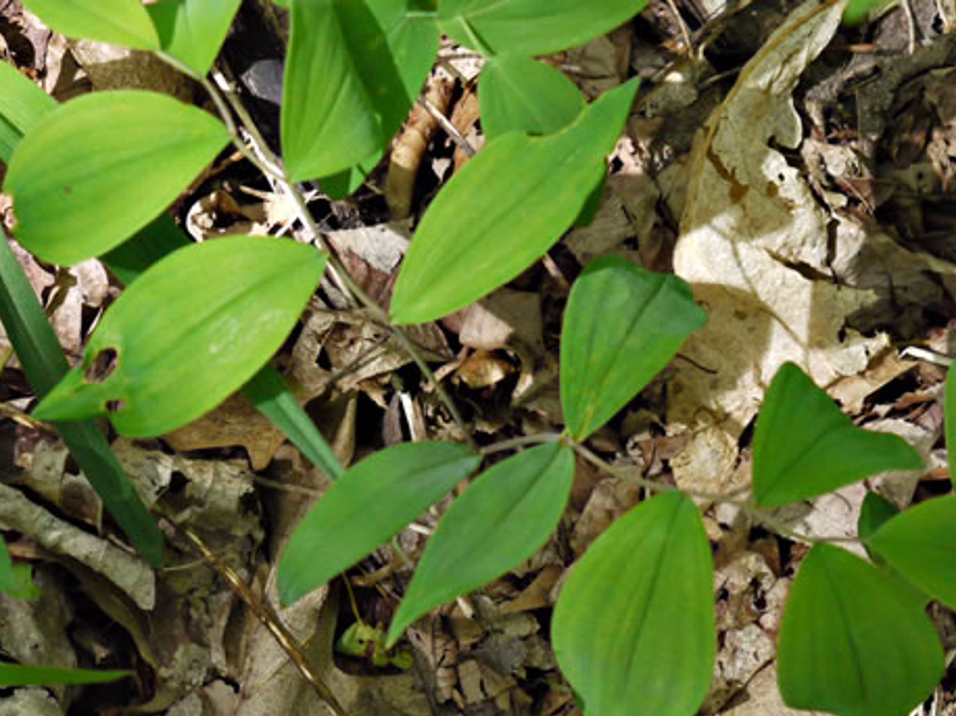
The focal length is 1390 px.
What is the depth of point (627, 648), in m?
0.358
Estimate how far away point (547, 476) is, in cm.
35.9
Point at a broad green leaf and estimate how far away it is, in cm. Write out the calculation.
Position in the image: (188, 335)
Edges: (51, 420), (314, 249)
Size in the image = √((314 − 51)² + (420 − 249)²) = 314 px
Actual size ≈ 8.0 cm
Distance from the camera = focal length × actual size / size in the image = 1390 × 8.0 / 314 = 35.4 cm
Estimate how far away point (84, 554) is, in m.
0.455
